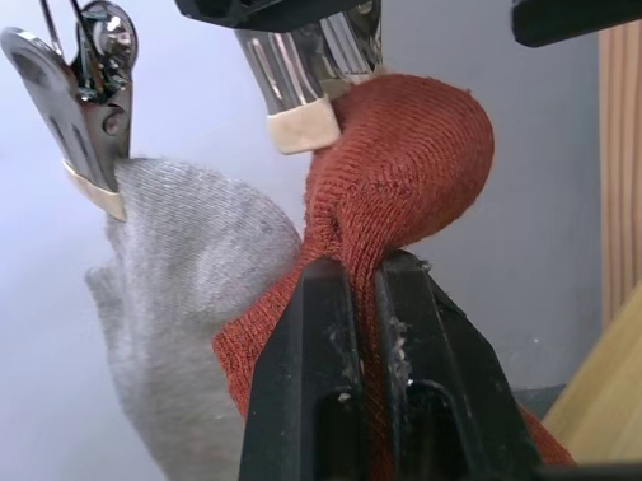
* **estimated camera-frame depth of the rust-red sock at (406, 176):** 0.099 meters
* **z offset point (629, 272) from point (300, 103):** 0.228 meters
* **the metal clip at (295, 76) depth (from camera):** 0.129 meters
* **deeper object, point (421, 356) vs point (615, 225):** point (615, 225)
